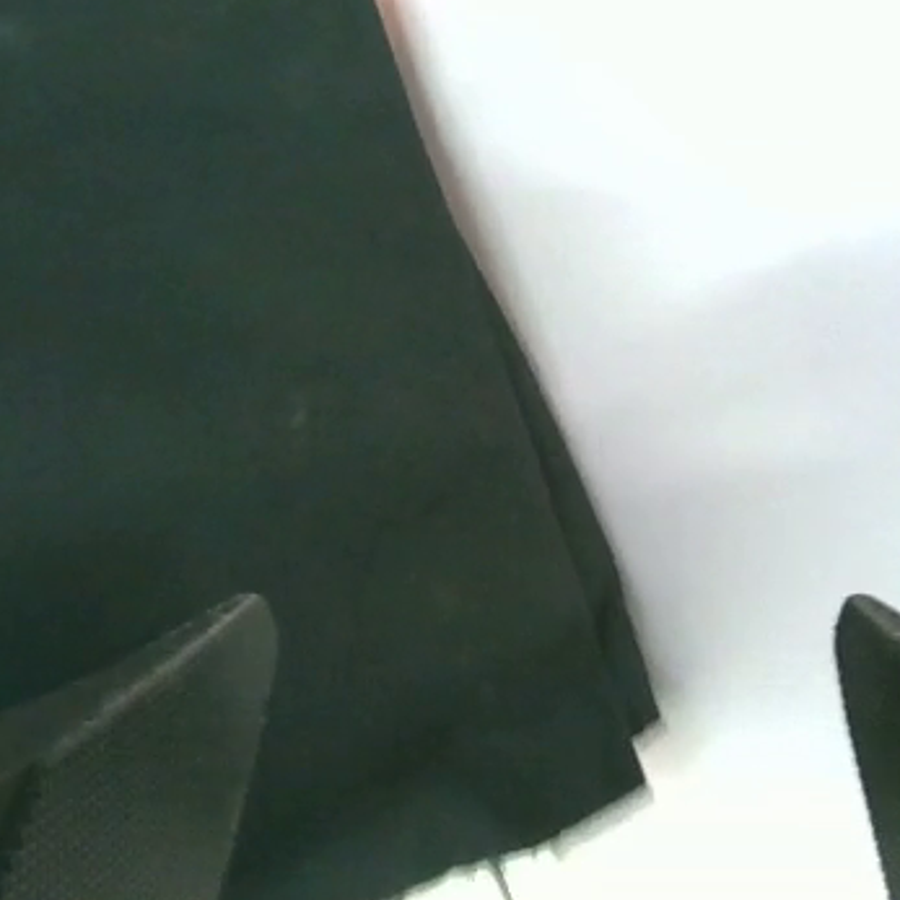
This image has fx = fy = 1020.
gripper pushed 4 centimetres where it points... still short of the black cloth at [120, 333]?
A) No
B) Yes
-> B
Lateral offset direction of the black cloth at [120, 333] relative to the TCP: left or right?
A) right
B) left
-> B
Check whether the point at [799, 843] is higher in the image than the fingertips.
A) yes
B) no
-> B
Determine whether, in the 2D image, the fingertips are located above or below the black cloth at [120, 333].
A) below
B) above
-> A
